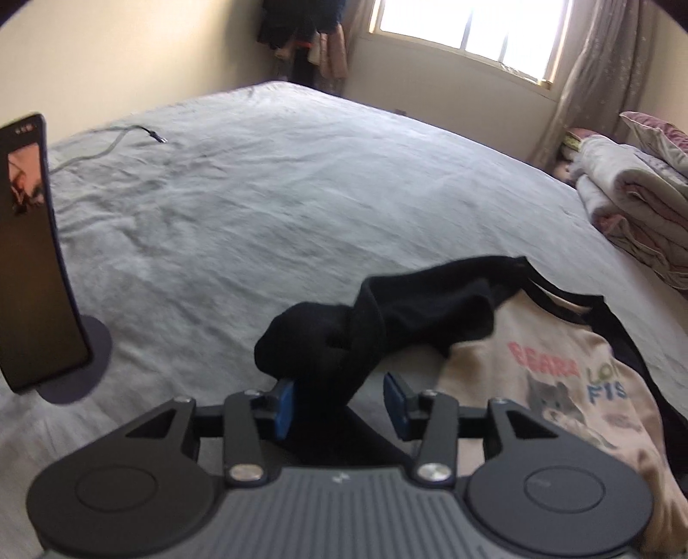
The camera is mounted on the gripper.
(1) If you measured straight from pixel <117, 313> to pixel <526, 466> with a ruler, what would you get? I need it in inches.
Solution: 11.3
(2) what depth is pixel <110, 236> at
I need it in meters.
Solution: 0.294
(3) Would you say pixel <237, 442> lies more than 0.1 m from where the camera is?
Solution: No.
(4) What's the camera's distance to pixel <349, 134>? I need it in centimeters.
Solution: 75.1
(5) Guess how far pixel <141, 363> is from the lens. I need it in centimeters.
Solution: 19.9
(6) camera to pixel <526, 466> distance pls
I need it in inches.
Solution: 2.2
